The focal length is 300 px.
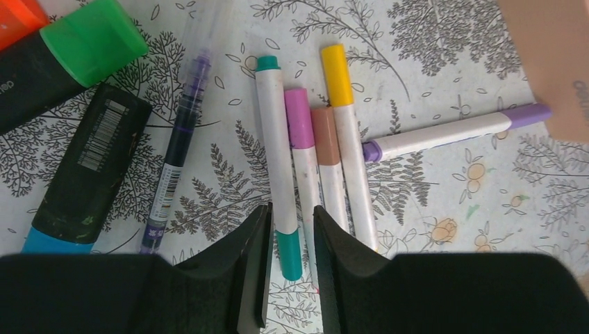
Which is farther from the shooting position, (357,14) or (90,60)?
(357,14)

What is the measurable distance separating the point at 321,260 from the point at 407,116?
0.111 metres

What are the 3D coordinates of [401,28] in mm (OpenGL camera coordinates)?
(58, 78, -164)

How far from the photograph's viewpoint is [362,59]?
16.3 cm

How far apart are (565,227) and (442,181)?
0.117 meters

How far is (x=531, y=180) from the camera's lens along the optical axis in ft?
0.669

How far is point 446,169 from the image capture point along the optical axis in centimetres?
18.8

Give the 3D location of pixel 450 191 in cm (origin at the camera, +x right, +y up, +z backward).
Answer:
(10.0, -1.3, -19.2)

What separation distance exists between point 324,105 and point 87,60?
111mm

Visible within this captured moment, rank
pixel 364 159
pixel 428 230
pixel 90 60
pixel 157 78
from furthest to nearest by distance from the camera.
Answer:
pixel 428 230 > pixel 364 159 > pixel 157 78 > pixel 90 60

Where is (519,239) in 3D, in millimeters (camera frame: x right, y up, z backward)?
(161, -50, -213)

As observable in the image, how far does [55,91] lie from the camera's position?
125 millimetres

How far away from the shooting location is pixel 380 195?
183 millimetres

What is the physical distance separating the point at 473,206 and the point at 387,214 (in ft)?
0.206

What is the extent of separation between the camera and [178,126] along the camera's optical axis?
0.143 metres

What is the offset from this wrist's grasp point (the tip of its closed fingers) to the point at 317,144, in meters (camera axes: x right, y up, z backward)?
(0.014, 0.033, -0.011)

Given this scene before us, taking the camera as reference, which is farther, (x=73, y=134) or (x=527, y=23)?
(x=527, y=23)

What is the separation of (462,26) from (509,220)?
0.442ft

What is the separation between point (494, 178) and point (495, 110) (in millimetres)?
45

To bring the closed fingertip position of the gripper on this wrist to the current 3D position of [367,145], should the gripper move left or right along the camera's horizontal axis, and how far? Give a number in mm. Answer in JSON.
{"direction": "right", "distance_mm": 42}

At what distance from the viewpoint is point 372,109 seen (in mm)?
170

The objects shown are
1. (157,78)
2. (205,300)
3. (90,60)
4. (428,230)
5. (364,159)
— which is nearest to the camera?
(205,300)

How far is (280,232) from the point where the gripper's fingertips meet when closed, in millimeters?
25

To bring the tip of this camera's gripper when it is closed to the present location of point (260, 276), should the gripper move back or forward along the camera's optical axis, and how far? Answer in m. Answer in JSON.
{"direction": "back", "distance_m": 0.049}

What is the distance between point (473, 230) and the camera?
0.203 meters

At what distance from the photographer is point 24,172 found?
142 millimetres

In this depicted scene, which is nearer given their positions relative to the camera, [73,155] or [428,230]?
[73,155]
